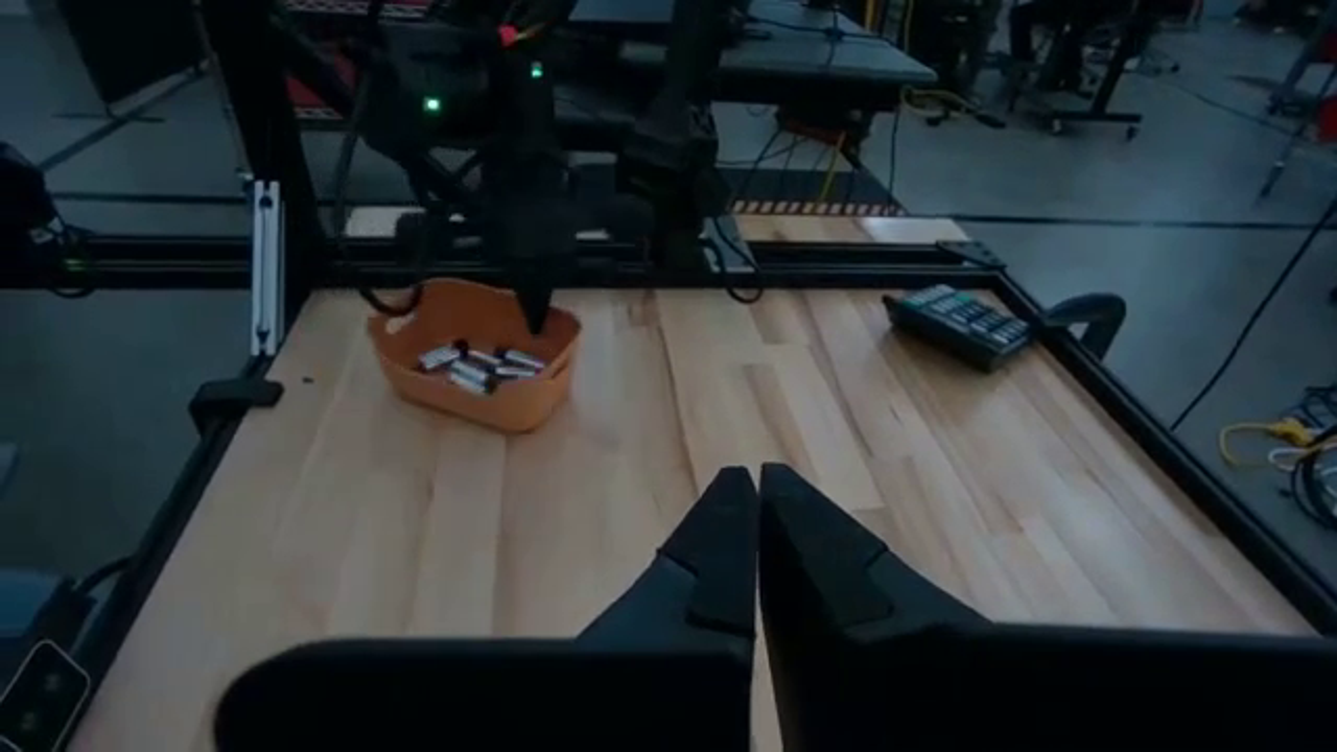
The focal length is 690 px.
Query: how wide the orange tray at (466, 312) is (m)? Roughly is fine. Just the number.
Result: 0.11
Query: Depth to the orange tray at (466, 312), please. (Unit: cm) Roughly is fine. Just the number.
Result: 56
